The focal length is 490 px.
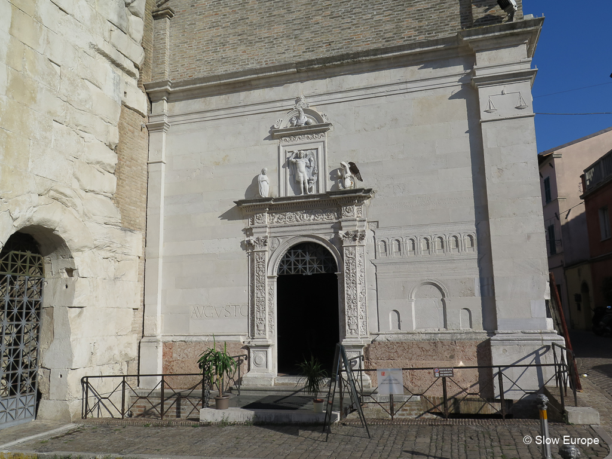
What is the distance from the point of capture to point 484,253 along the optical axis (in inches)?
363

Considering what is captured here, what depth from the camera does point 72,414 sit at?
8727 millimetres

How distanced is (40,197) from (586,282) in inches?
836

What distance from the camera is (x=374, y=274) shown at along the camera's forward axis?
32.0 feet

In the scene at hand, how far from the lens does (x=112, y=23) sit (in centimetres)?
1035

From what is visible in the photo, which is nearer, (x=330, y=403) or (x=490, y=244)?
(x=330, y=403)

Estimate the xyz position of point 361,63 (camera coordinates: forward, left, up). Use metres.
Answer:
(10.38, -1.17, 3.50)

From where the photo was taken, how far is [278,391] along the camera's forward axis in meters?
9.54

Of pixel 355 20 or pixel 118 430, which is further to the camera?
pixel 355 20

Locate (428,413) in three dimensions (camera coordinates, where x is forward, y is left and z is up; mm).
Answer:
(8742, -2174, -3264)

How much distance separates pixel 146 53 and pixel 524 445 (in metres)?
10.8

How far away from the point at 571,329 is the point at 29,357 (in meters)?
21.8

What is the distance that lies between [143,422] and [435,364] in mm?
5214

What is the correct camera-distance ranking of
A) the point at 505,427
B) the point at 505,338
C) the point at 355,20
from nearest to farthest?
the point at 505,427
the point at 505,338
the point at 355,20

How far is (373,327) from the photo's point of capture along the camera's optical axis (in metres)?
9.55

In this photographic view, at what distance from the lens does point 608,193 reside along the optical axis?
19094 millimetres

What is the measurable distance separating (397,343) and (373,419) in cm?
183

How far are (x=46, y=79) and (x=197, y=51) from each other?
388cm

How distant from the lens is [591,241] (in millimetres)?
20875

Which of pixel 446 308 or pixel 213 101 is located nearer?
pixel 446 308

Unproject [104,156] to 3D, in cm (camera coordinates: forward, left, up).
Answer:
(990, 403, 146)

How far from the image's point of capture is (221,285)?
10531 mm

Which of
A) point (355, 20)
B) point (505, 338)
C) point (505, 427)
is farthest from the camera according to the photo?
point (355, 20)
